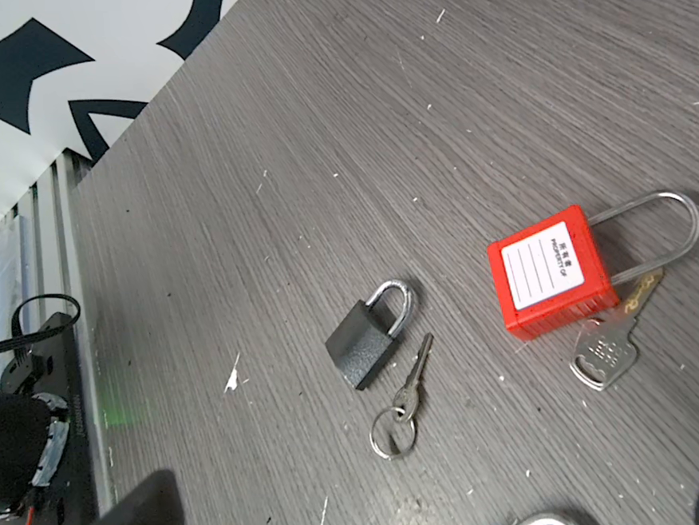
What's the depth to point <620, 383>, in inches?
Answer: 7.9 in
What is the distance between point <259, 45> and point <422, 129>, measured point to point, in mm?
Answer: 216 mm
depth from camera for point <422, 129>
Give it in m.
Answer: 0.312 m
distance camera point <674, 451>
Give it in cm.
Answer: 18.3 cm
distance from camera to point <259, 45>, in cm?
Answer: 46.3 cm
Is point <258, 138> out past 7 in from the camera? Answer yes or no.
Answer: Yes
